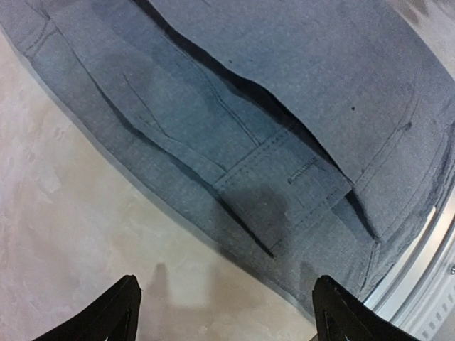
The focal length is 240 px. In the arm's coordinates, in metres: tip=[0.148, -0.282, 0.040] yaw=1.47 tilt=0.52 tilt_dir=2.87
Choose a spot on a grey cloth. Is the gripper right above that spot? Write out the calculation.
Grey cloth: pixel (345, 64)
Spot straight below the gripper: (220, 263)
Error right in the picture ≈ 0.080 m
Error up in the picture ≈ 0.123 m
Picture right, in the arm's axes = (cos(yaw), sin(yaw)) = (cos(1.47), sin(1.47)) = (0.101, 0.995)
Picture up, in the arm's axes = (-sin(yaw), cos(yaw)) = (-0.995, 0.101)
Move = error right × picture right + error up × picture up = 0.080 × (0.101, 0.995) + 0.123 × (-0.995, 0.101) = (-0.114, 0.092) m
New position = tip + move = (0.148, -0.282) + (-0.114, 0.092) = (0.034, -0.190) m
Length of the move = √((-0.114)² + 0.092²) = 0.146 m
Lined up (within 0.02 m)? 0.146 ≥ 0.02, so no
